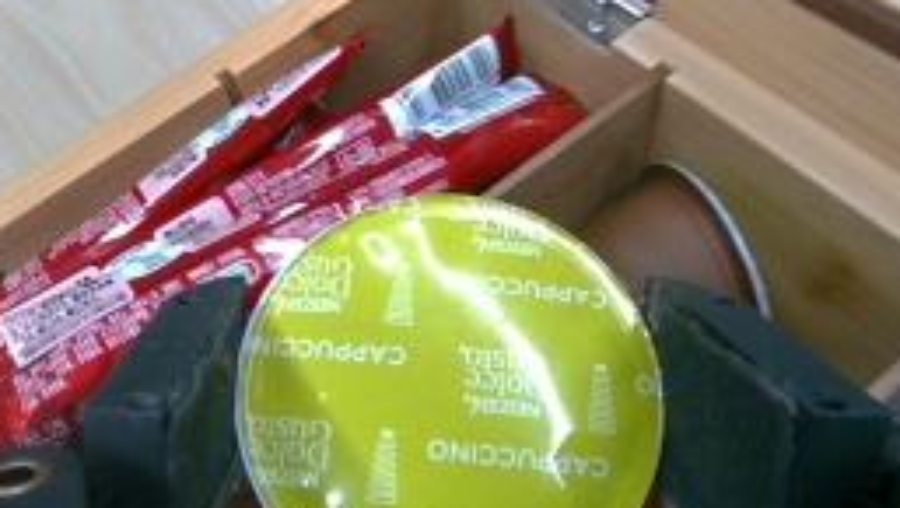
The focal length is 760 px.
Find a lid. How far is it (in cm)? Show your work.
Pixel: (453, 380)
Edge pixels: (239, 406), (660, 406)
Span in the image = 660 - 239 = 421 px
Actual span ≈ 4.5 cm
Distance = focal length × actual span / span in the image = 760 × 4.5 / 421 = 8.1 cm
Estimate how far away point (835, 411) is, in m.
0.066
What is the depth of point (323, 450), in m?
0.080
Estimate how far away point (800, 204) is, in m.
0.144
